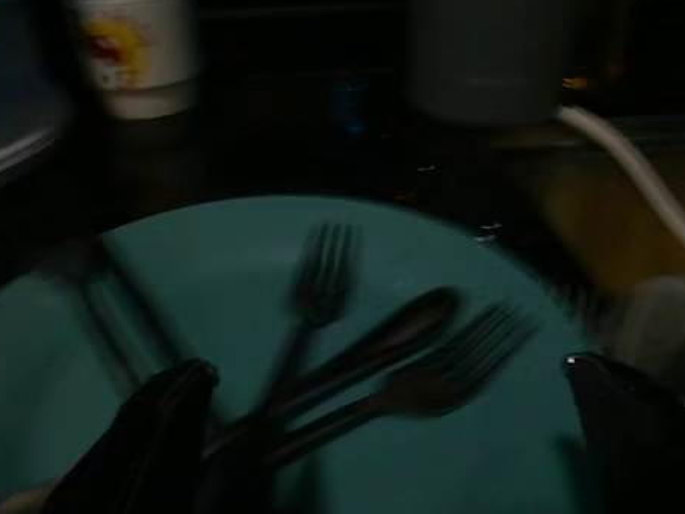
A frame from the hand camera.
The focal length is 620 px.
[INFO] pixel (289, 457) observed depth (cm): 18.2
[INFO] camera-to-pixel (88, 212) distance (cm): 33.2
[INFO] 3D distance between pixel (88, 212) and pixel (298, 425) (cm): 20.1
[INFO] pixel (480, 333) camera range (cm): 21.5
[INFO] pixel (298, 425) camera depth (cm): 19.2
